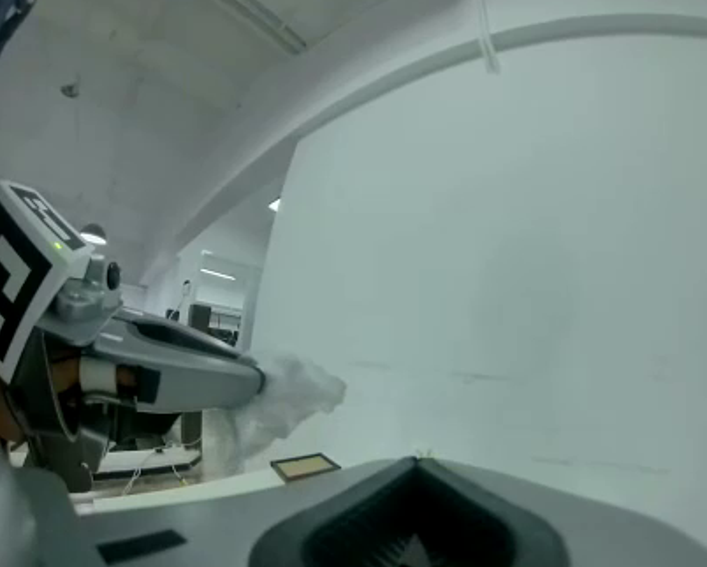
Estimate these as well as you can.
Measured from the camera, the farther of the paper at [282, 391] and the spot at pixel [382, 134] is the spot at pixel [382, 134].
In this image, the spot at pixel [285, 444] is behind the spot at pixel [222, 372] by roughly 716 mm.
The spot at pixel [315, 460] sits 622 mm from the camera.
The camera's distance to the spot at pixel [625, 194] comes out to 368 mm.
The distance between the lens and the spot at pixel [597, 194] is 411 mm.
